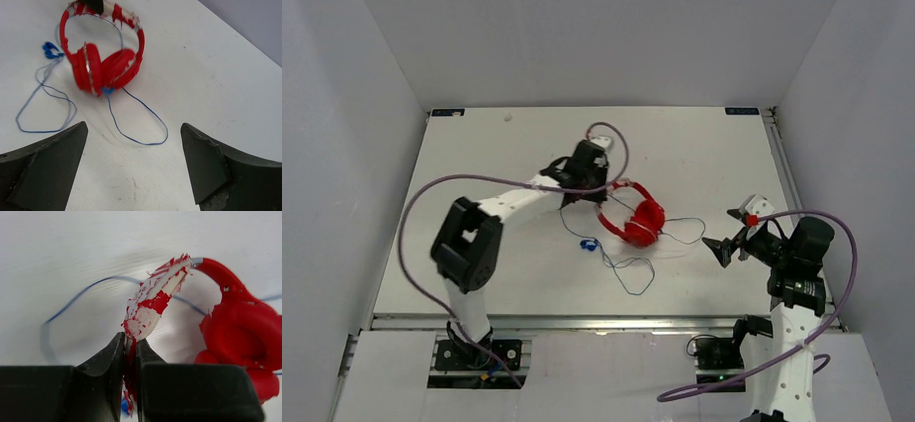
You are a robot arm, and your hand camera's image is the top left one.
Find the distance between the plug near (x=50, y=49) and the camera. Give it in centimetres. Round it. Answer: I'd estimate 39 centimetres.
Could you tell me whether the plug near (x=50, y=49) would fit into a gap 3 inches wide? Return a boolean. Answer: True
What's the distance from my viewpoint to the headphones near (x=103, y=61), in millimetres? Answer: Its depth is about 306 millimetres.
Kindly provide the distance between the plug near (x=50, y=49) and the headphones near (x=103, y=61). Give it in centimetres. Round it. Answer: Roughly 17 centimetres in a straight line.
